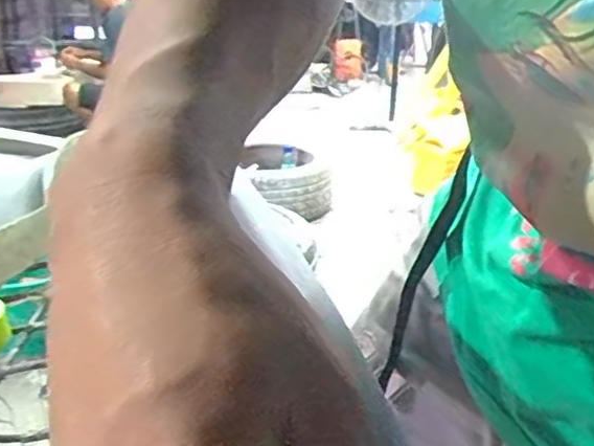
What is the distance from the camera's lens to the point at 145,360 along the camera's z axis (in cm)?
14.7

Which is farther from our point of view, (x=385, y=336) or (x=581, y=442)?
(x=385, y=336)

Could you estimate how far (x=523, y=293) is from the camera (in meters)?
0.369

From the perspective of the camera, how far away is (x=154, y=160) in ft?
0.588

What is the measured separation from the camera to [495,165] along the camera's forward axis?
1.107ft

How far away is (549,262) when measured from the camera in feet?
1.101

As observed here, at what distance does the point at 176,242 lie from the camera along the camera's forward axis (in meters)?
0.165

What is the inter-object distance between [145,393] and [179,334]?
1.5 cm

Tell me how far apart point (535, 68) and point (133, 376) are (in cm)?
19.2

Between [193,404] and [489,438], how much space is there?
37.9 cm

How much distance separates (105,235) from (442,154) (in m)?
2.832

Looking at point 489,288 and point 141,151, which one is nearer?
point 141,151

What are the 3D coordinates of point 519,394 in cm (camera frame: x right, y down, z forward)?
(12.5, 9.7, 38.0)

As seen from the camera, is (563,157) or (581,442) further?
(581,442)

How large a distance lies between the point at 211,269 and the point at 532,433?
287 mm

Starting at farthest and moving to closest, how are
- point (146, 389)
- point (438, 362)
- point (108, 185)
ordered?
point (438, 362)
point (108, 185)
point (146, 389)

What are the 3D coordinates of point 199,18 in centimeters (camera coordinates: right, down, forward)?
(-3.2, -6.6, 22.4)

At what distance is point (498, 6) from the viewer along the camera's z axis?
0.860 ft

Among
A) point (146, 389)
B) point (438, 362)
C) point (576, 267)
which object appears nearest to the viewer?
point (146, 389)

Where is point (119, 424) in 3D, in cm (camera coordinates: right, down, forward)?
(-3.8, 4.3, 14.4)

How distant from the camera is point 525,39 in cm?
25.6

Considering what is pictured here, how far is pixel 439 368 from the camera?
492mm

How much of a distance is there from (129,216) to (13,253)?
0.351 metres
